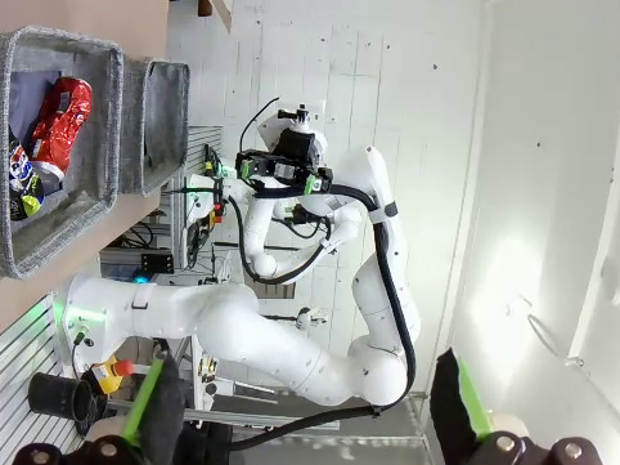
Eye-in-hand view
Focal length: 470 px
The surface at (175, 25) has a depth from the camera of 3.4 m.
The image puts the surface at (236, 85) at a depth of 3.6 m.
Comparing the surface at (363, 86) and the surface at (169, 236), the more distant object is the surface at (363, 86).
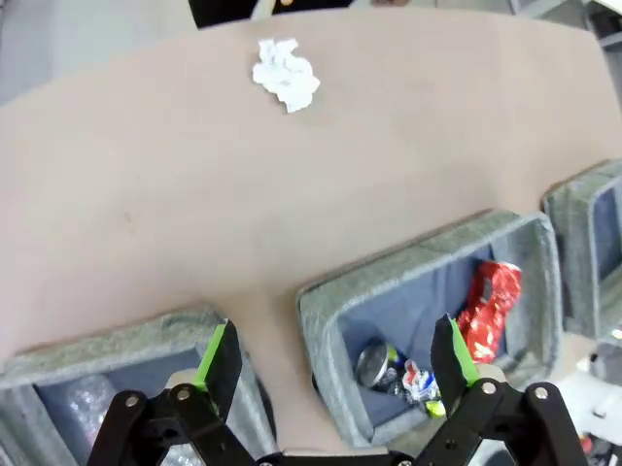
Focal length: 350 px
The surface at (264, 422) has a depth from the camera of 0.3 m.
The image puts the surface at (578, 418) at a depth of 0.5 m.
